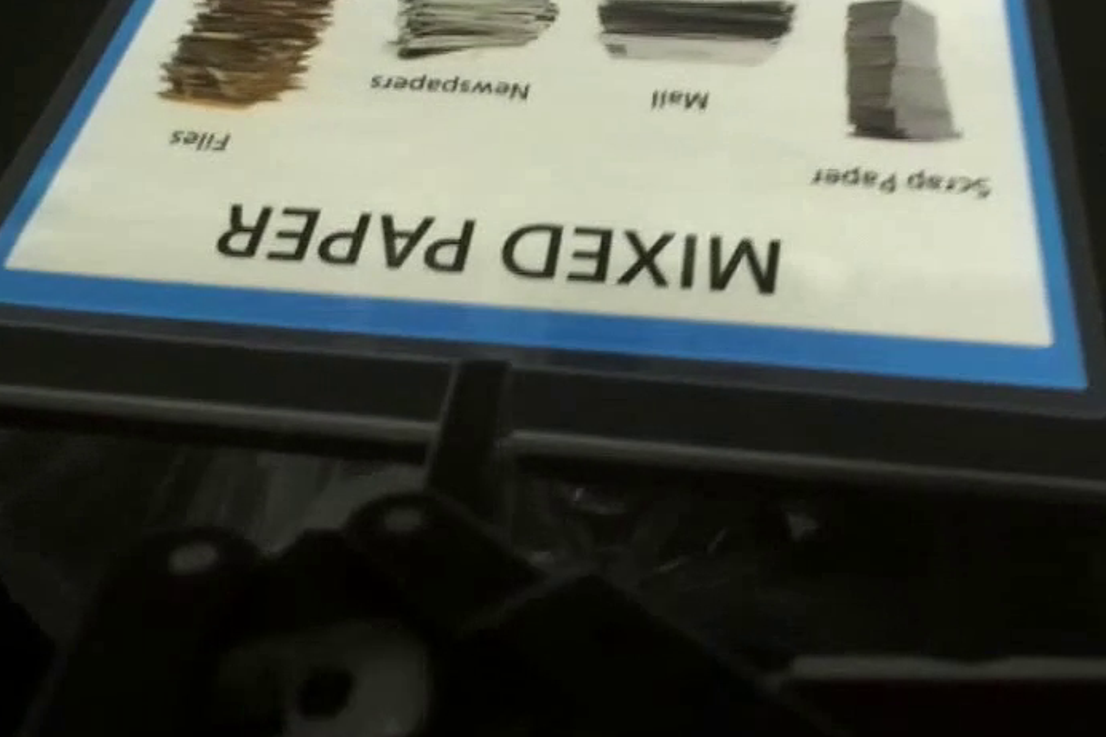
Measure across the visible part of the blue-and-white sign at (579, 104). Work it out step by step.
Physical size ~ 29.0 cm
Edges: (82, 79), (1049, 128)
Size in pixels = sqrt((1049 - 82)**2 + (128 - 79)**2) = 968 px
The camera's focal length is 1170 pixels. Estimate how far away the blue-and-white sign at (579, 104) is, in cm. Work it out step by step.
Depth = focal length * physical size / size in pixels = 1170 * 29.0 / 968 = 35.1 cm
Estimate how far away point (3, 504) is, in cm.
40.2
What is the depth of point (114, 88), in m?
0.36
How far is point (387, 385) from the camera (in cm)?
28.7
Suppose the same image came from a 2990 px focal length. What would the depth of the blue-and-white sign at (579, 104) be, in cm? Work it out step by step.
Depth = focal length * physical size / size in pixels = 2990 * 29.0 / 968 = 89.6 cm
